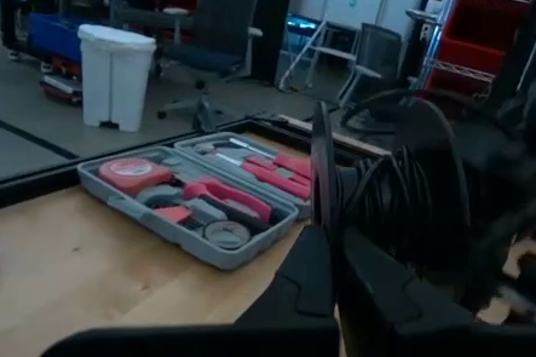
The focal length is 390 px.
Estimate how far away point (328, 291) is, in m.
0.07
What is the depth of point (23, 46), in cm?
323.3
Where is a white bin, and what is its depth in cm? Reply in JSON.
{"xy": [119, 50], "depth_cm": 234.2}
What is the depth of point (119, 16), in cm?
310.4
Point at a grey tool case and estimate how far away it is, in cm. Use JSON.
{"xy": [189, 166], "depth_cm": 45.8}
